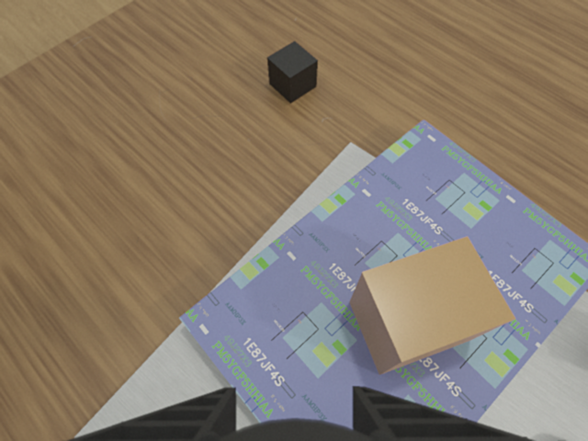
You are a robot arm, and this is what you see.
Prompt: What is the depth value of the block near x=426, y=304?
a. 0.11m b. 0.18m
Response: b

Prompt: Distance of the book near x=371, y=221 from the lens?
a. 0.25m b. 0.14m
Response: a

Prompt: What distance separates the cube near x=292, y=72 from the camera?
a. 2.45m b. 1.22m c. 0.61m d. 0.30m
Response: d

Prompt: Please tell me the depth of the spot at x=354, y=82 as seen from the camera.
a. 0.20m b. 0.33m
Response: b

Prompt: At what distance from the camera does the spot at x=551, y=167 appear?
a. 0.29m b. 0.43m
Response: a

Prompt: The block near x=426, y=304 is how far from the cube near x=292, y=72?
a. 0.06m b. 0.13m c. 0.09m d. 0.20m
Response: d

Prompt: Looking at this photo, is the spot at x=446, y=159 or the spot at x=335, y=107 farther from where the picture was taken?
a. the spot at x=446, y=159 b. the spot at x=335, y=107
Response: b

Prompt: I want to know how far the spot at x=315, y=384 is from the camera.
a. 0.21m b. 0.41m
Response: a

